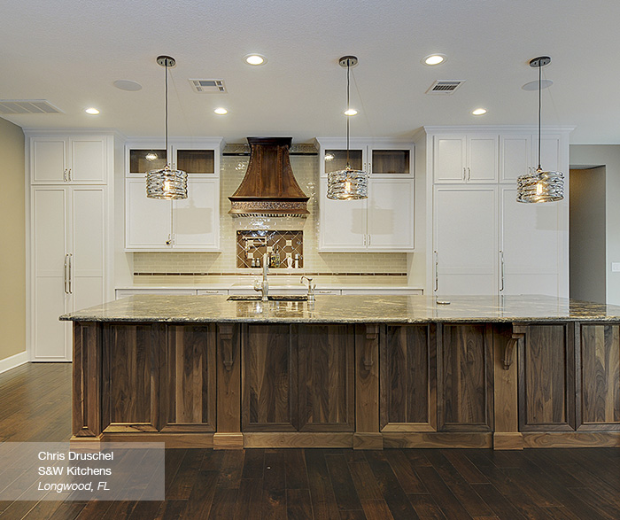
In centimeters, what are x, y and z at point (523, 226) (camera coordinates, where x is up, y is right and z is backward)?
(39, 246, -533)

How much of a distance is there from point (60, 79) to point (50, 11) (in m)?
1.16

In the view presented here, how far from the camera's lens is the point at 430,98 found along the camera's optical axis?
14.1 feet

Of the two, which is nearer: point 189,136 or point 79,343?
point 79,343

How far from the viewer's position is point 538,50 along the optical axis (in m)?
3.27

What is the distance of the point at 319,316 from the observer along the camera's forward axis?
2.82 metres

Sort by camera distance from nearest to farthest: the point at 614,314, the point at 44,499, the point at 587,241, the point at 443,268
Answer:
1. the point at 44,499
2. the point at 614,314
3. the point at 443,268
4. the point at 587,241

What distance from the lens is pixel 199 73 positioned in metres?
3.67

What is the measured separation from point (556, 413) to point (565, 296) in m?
2.72

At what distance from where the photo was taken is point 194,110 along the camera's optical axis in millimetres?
4598

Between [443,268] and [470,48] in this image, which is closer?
[470,48]

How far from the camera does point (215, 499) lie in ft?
7.73

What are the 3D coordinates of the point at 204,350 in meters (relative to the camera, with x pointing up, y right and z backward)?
(-0.59, -0.69, -3.03)

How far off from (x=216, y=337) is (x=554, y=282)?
415 centimetres

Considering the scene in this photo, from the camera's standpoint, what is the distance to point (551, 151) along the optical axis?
17.4 feet

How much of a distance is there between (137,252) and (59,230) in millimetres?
921

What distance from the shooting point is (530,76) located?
12.3 ft

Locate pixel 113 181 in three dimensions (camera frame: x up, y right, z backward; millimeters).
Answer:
(919, -2288, -5387)

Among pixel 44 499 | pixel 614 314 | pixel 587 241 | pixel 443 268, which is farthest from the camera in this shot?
pixel 587 241

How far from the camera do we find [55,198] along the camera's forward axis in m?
5.36

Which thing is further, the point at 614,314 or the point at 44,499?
the point at 614,314

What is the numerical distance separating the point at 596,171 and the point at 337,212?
3576 millimetres

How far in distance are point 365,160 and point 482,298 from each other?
2607 mm
